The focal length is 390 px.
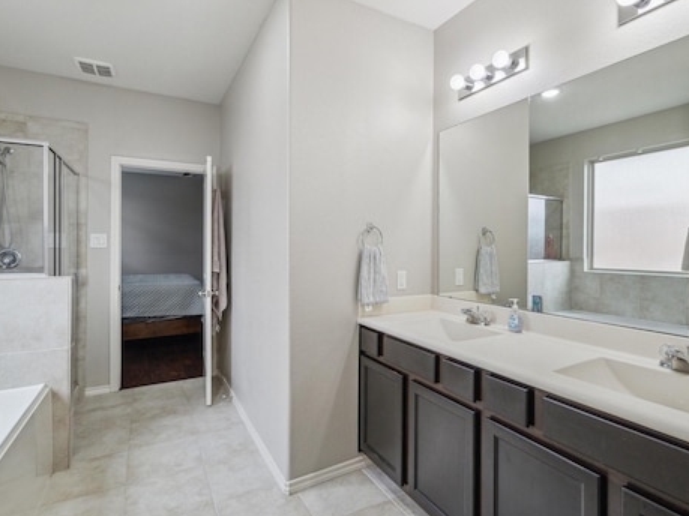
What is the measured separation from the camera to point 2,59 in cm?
296

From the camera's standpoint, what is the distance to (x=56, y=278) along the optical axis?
91.3 inches

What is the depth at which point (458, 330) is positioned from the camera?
6.98 feet

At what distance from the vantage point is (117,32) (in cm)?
256

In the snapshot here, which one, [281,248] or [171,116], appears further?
[171,116]

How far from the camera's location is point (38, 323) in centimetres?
229

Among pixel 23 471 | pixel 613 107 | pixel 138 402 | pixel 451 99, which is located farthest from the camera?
pixel 138 402

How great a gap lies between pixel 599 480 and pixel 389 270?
1454 millimetres

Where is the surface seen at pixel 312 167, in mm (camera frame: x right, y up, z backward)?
(-167, 493, -2076)

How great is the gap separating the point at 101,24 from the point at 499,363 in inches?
119

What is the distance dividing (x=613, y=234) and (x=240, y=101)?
8.69 feet

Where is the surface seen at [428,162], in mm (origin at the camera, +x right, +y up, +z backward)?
(553, 627, -2495)

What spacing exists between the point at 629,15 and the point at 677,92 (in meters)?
0.38

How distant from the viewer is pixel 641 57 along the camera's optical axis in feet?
4.79

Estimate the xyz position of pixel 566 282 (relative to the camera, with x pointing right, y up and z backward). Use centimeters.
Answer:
(104, -11, -178)

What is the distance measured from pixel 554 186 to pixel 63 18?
3.05 metres

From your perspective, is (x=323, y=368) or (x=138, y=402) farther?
(x=138, y=402)

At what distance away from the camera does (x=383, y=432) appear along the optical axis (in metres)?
2.08

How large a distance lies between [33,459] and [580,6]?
11.2ft

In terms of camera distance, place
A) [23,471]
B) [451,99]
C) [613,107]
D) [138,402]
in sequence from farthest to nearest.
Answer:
[138,402]
[451,99]
[23,471]
[613,107]

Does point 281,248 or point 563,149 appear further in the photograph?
point 281,248

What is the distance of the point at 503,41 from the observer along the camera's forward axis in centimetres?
200

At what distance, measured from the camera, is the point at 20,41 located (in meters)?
2.68
